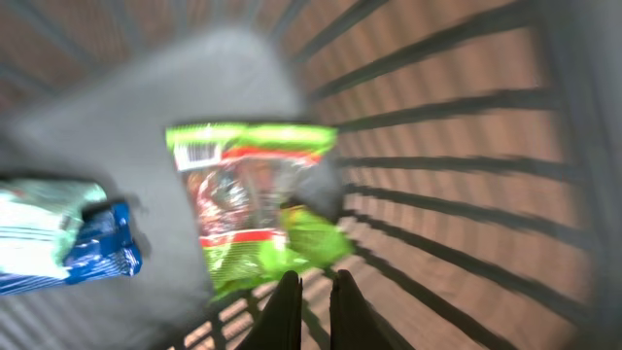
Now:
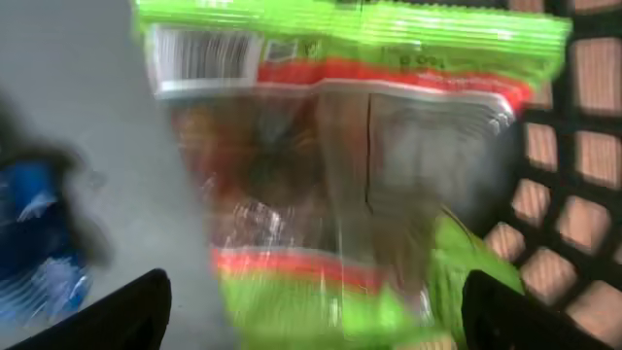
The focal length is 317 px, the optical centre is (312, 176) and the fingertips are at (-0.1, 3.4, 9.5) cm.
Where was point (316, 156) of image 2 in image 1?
[244, 187]
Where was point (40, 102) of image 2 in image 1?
[122, 176]
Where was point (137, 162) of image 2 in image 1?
[164, 201]
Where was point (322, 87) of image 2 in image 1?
[243, 158]
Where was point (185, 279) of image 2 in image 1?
[187, 260]
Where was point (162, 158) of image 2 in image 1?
[176, 198]
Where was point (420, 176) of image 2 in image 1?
[286, 192]
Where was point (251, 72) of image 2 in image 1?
[218, 156]
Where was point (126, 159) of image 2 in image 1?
[159, 200]
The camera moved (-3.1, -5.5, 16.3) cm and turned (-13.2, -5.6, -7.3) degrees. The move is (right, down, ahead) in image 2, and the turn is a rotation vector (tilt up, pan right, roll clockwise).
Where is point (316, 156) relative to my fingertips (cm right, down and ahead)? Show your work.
Match in image 1: (244, 187)
Lens distortion: small
With the camera's turn undone = (244, 187) rotated by (13.2, 5.6, 7.3) degrees = (279, 107)
Shift in y = 107 − 156 = -49 px
Pixels from centre = 107 − 176 = -69 px
Depth = (focal length × move down − pixels from centre × move ahead) ÷ shift = (317 × (-5.5) − (-69) × 16.3) ÷ (-49) = (-1743.5 − (-1124.7)) ÷ (-49) = -618.8 ÷ (-49) = 12.6 cm
Right of the camera = (x − centre x) × depth ÷ focal length = (316 − 312) × 12.6 ÷ 317 = 0.2 cm
Down from the camera = (y − centre y) × depth ÷ focal length = (156 − 176) × 12.6 ÷ 317 = -0.8 cm
From the fingertips = (right, down, depth) − fingertips = (0.2, -0.8, 12.6) − (-0.1, 3.4, 9.5) = (0.3, -4.2, 3.1) cm
Between the fingers? no
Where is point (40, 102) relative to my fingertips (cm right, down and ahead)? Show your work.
Match in image 1: (122, 176)
Lens distortion: small
With the camera's turn undone = (122, 176) rotated by (13.2, 5.6, 7.3) degrees = (162, 82)
Shift in x = 162 − 40 = 122 px
Pixels from centre = 162 − 312 = -150 px
Depth = (focal length × move right − pixels from centre × move ahead) ÷ shift = (317 × (-3.1) − (-150) × 16.3) ÷ 122 = (-982.7 − (-2445)) ÷ 122 = 1462.3 ÷ 122 = 12.0 cm
Right of the camera ≈ -10.5 cm
Down from the camera ≈ -2.8 cm
From the fingertips = (right, down, depth) − fingertips = (-10.5, -2.8, 12.0) − (-0.1, 3.4, 9.5) = (-10.4, -6.2, 2.5) cm
Between the fingers? no
